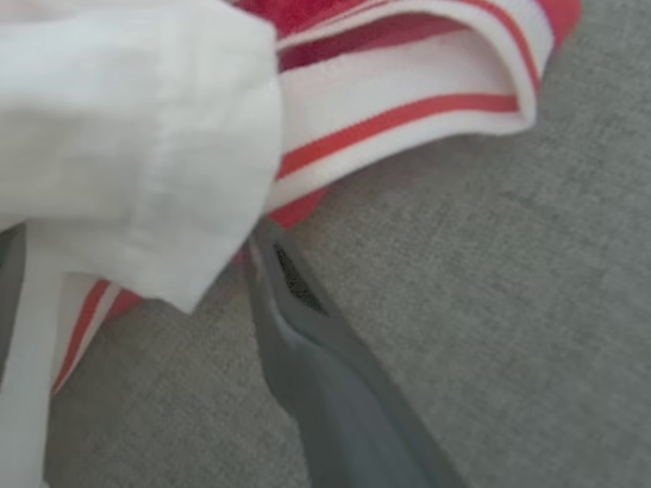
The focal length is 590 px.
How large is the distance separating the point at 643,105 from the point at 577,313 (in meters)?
0.046

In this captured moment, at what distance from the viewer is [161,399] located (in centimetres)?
11.1

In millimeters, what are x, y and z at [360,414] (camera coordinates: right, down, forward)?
(4, 20, 75)

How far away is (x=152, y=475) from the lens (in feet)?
0.349

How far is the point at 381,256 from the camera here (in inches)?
4.69

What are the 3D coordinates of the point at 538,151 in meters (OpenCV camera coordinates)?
(0.040, -0.019, 0.128)

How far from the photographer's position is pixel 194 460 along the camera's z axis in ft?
0.350

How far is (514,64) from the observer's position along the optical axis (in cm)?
11.1

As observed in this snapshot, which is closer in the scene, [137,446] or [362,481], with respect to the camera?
[362,481]

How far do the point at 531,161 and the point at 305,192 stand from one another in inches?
1.79

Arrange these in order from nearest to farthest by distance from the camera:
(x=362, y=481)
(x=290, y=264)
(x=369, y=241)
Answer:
(x=362, y=481), (x=290, y=264), (x=369, y=241)

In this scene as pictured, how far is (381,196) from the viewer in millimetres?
124

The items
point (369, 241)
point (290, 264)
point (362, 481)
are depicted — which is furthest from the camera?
point (369, 241)

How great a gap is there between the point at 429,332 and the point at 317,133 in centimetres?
4.0

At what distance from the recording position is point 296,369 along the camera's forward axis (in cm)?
8.3

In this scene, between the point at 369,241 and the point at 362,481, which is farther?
the point at 369,241

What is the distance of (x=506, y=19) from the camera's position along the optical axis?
0.367 feet

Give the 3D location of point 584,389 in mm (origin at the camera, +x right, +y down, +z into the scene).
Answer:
(40, 23, 112)

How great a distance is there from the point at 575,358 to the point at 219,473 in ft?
0.204

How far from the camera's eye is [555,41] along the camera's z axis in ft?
0.406

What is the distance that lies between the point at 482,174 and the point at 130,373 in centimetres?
7.9

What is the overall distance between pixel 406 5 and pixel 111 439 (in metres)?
0.097

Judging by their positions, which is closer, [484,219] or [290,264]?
[290,264]
